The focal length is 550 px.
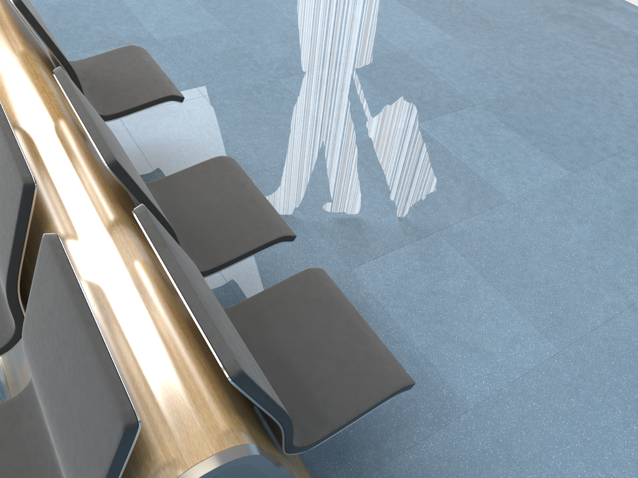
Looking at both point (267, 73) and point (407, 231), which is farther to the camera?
point (267, 73)

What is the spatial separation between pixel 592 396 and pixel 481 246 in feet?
2.56

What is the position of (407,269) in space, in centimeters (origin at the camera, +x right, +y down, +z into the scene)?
(38, 13, 238)

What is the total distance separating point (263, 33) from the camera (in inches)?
149

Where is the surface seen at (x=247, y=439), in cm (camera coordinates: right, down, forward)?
(-13, 37, 102)

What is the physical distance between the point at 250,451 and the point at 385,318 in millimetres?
1255

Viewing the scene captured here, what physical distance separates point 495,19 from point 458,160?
199 centimetres

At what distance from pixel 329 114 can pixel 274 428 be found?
1.29 meters

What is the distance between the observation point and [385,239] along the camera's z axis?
2.50 meters

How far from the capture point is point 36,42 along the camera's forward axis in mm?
2323

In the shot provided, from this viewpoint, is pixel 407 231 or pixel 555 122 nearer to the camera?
pixel 407 231

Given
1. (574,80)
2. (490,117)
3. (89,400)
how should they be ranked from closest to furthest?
(89,400) < (490,117) < (574,80)

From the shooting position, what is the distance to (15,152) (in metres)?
1.30

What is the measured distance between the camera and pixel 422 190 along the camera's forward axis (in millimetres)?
2502

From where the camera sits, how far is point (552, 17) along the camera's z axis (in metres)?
4.48

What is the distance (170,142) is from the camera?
2.83 meters

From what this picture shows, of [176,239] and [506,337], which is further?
[506,337]

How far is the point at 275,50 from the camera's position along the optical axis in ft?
11.9

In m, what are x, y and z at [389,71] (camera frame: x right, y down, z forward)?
(0.45, -1.09, 3.59)

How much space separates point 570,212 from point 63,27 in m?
3.25

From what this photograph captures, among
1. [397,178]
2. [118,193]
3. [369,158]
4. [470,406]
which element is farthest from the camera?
[369,158]

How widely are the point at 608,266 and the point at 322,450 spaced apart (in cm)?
160

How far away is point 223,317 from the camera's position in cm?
124
